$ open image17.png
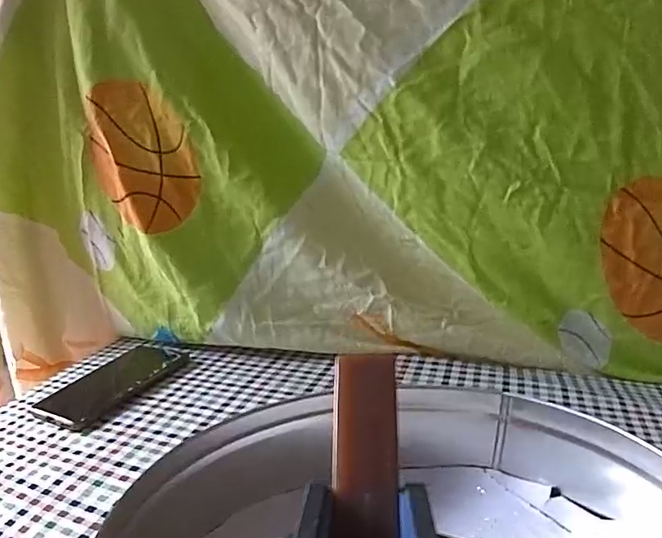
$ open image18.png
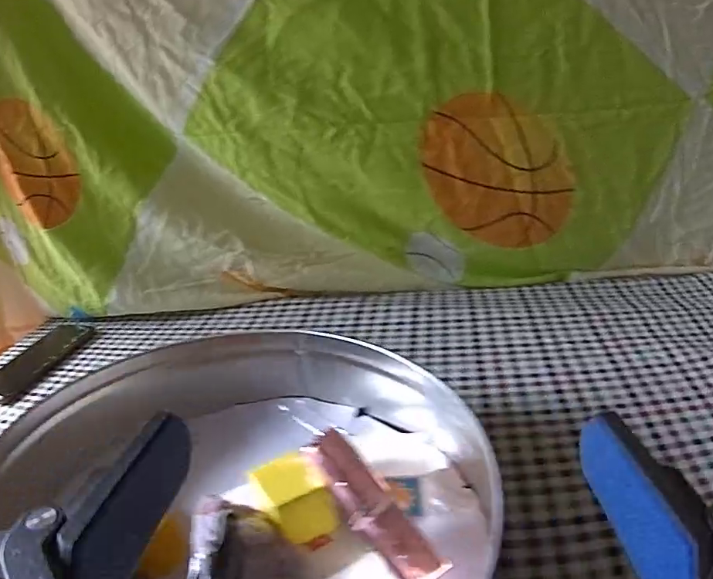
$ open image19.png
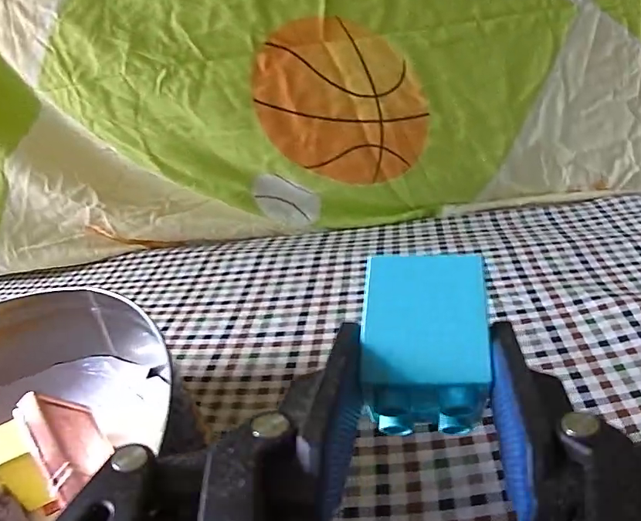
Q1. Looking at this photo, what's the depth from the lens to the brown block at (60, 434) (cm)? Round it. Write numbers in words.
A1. sixteen centimetres

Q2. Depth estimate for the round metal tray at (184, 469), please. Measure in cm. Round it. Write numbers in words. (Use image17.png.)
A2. twenty-one centimetres

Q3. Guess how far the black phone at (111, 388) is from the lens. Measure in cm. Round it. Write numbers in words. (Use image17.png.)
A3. forty-one centimetres

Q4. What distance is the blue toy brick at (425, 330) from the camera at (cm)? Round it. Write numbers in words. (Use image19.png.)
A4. eleven centimetres

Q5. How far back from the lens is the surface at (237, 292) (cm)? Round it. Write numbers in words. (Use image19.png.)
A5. thirty-nine centimetres

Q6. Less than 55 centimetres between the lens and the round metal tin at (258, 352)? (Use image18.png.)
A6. yes

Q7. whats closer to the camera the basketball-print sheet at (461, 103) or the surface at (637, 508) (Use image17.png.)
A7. the surface at (637, 508)

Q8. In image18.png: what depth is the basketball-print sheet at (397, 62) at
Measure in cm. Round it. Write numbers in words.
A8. thirty-nine centimetres

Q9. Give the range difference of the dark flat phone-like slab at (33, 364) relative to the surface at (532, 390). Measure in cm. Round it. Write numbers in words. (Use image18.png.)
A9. nine centimetres

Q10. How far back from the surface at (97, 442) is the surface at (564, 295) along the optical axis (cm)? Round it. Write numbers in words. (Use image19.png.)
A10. twelve centimetres

